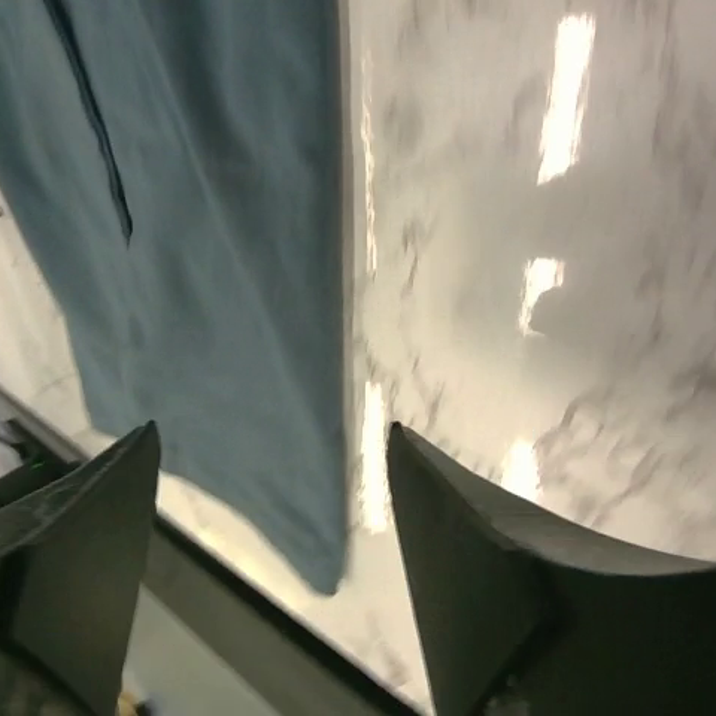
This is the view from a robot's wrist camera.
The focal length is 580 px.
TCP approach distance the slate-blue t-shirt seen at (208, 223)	4.1 inches
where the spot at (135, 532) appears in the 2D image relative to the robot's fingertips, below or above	below
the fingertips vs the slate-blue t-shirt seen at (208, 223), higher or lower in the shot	lower
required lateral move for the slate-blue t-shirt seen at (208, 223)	left
